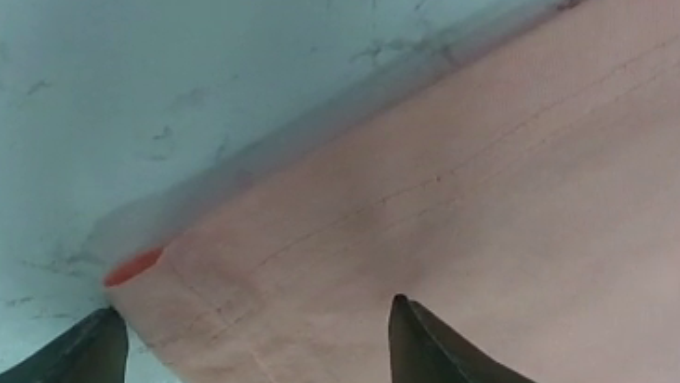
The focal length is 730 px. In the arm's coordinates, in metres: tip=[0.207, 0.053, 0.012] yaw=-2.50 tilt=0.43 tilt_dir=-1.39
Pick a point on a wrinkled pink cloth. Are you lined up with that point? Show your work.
Wrinkled pink cloth: pixel (612, 199)
Where the gripper would land: (246, 304)
Error right in the picture ≈ 0.083 m
Error up in the picture ≈ 0.017 m
Picture right, in the arm's axes = (cos(yaw), sin(yaw)) = (cos(-2.50), sin(-2.50)) = (-0.801, -0.598)
Picture up, in the arm's axes = (-sin(yaw), cos(yaw)) = (0.598, -0.801)
Move = error right · picture right + error up · picture up = 0.083 · (-0.801, -0.598) + 0.017 · (0.598, -0.801) = (-0.056, -0.063) m
New position = tip + move = (0.207, 0.053) + (-0.056, -0.063) = (0.151, -0.010) m
Distance to move = √((-0.056)² + (-0.063)²) = 0.084 m
Lined up (within 0.02 m)? 0.084 ≥ 0.02, so no
